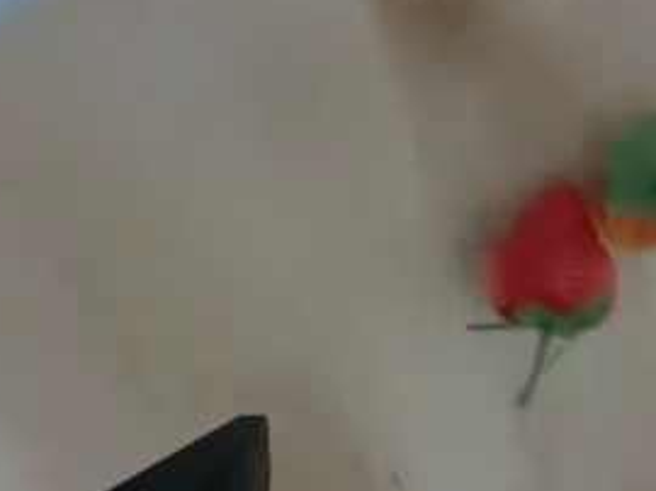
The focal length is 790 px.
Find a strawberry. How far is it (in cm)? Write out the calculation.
Location: (552, 268)
Edges: (495, 246), (584, 329)
Span in pixels = √((584 - 495)² + (329 - 246)²) = 122 px
Physical span ≈ 3.0 cm
Depth = focal length · physical span / span in pixels = 790 · 3.0 / 122 = 19.4 cm
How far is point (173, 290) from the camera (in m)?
0.208
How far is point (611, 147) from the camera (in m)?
0.194
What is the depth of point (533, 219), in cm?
19.3
